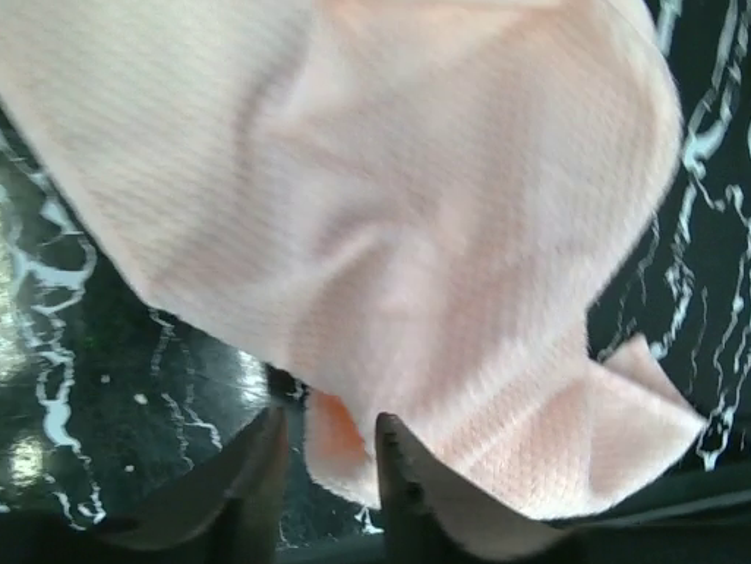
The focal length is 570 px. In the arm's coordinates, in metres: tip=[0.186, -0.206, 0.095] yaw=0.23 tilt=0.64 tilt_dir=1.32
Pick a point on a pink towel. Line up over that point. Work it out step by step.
Pink towel: at (388, 194)
Spot straight below the gripper: (273, 355)
Offset right in the image ≈ 0.046 m
Offset up in the image ≈ 0.056 m
Image right, in the arm's axes = (cos(yaw), sin(yaw)) = (cos(0.23), sin(0.23)) = (0.974, 0.228)
Image up, in the arm's axes = (-sin(yaw), cos(yaw)) = (-0.228, 0.974)
Move = offset right × image right + offset up × image up = 0.046 × (0.974, 0.228) + 0.056 × (-0.228, 0.974) = (0.032, 0.065) m
Target = tip + move = (0.186, -0.206) + (0.032, 0.065) = (0.218, -0.141) m
Length of the move = √(0.032² + 0.065²) = 0.072 m
Already lined up (within 0.02 m)? 0.072 ≥ 0.02, so no
